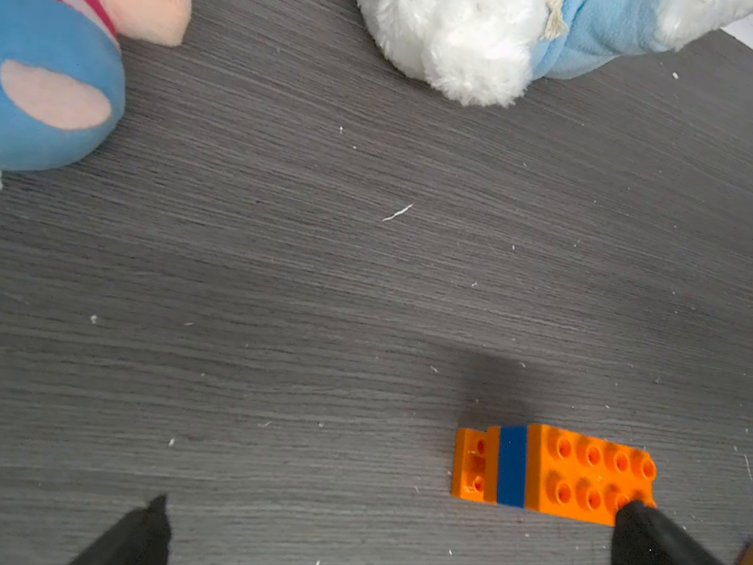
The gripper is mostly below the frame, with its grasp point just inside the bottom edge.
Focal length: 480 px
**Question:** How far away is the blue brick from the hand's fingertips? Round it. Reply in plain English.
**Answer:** The gap is 5 in.

